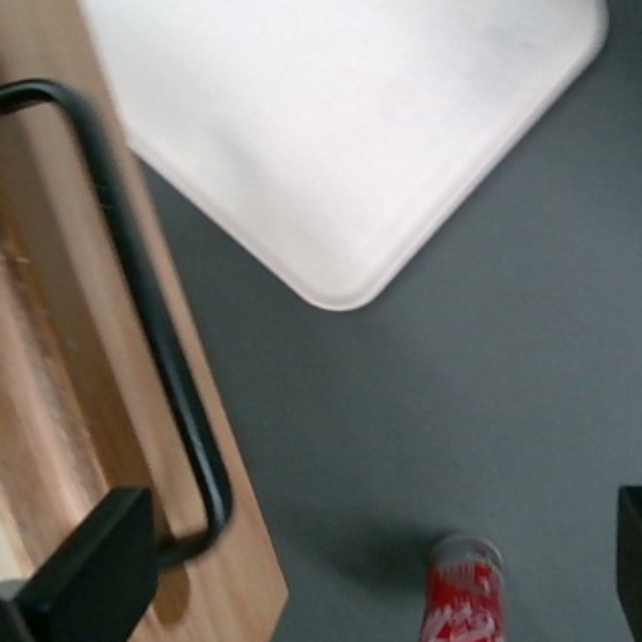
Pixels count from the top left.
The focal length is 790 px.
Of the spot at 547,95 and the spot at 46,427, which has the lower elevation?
the spot at 547,95
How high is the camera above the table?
0.514 metres
